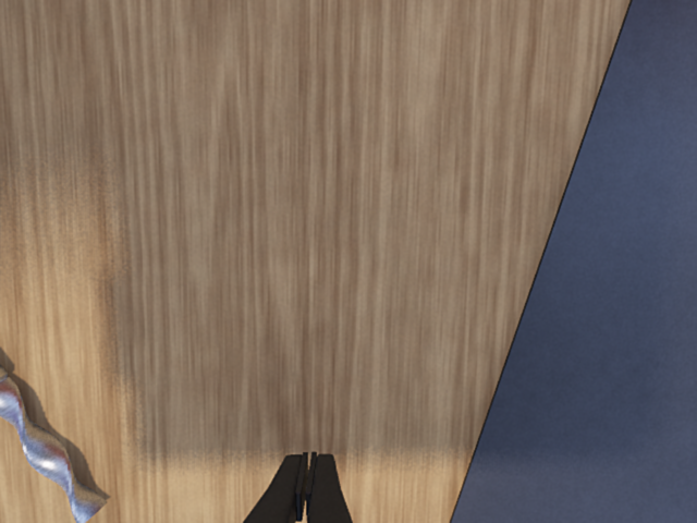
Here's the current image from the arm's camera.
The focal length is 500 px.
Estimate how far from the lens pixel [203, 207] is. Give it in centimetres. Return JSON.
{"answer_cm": 10.5}
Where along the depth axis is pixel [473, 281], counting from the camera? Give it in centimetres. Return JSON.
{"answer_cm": 10.7}
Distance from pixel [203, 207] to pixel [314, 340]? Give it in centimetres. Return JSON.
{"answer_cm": 3.7}
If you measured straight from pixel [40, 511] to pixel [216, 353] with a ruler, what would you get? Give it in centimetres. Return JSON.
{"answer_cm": 5.6}
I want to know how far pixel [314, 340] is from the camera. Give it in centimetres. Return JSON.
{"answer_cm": 10.9}
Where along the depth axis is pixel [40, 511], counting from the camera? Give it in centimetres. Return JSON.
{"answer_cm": 11.5}
